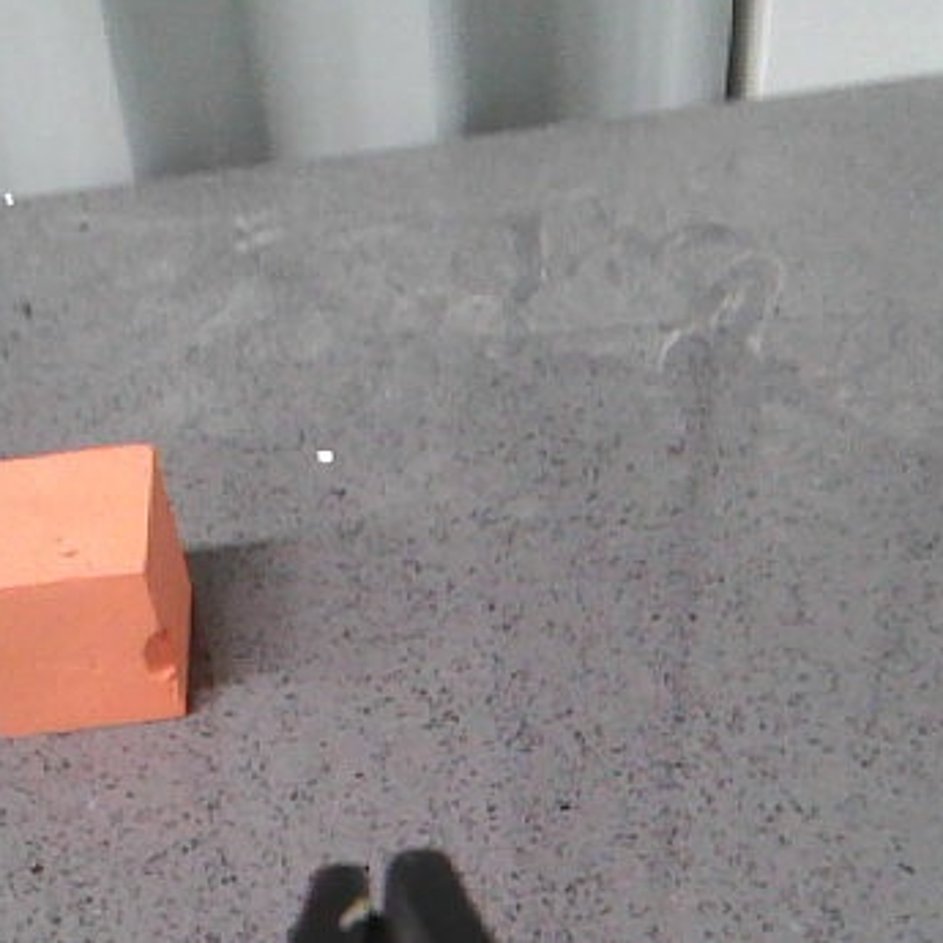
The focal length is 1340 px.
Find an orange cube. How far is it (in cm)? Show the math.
Location: (61, 572)
Edge pixels: (46, 457), (78, 725)
Apparent size = √((78 - 46)² + (725 - 457)²) = 270 px
Real size ≈ 8.2 cm
Depth = focal length · real size / apparent size = 1340 · 8.2 / 270 = 40.7 cm
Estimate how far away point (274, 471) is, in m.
0.495
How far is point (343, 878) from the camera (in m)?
0.107
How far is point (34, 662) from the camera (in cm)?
38.9
